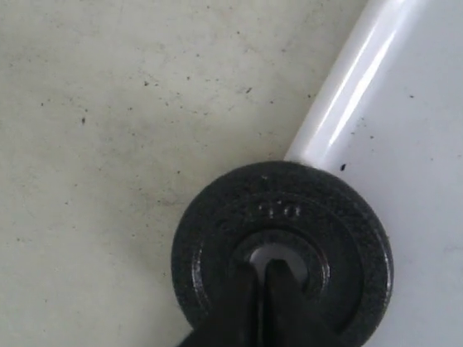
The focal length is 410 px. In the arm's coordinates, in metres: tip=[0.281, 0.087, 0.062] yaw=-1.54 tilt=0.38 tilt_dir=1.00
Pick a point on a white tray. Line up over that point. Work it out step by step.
White tray: at (461, 149)
Where the gripper would land: (292, 244)
Offset right in the image ≈ 0.061 m
Offset up in the image ≈ 0.039 m
Image right, in the arm's axes = (cos(yaw), sin(yaw)) = (cos(-1.54), sin(-1.54)) = (0.031, -1.000)
Image up, in the arm's axes = (-sin(yaw), cos(yaw)) = (1.000, 0.031)
Move = offset right × image right + offset up × image up = 0.061 × (0.031, -1.000) + 0.039 × (1.000, 0.031) = (0.041, -0.060) m
New position = tip + move = (0.281, 0.087) + (0.041, -0.060) = (0.322, 0.027) m
Length of the move = √(0.041² + (-0.060)²) = 0.073 m
Lined up to begin with (within 0.02 m)? 0.073 ≥ 0.02, so no
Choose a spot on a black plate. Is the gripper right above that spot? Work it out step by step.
Black plate: at (329, 224)
Where the gripper would land: (292, 244)
Offset right in the image ≈ 0.013 m
Offset up in the image ≈ 0.009 m
Image right, in the arm's axes = (cos(yaw), sin(yaw)) = (cos(-1.54), sin(-1.54)) = (0.031, -1.000)
Image up, in the arm's axes = (-sin(yaw), cos(yaw)) = (1.000, 0.031)
Move = offset right × image right + offset up × image up = 0.013 × (0.031, -1.000) + 0.009 × (1.000, 0.031) = (0.009, -0.013) m
New position = tip + move = (0.281, 0.087) + (0.009, -0.013) = (0.290, 0.074) m
Length of the move = √(0.009² + (-0.013)²) = 0.016 m
Lined up (within 0.02 m)? 0.016 < 0.02, so yes
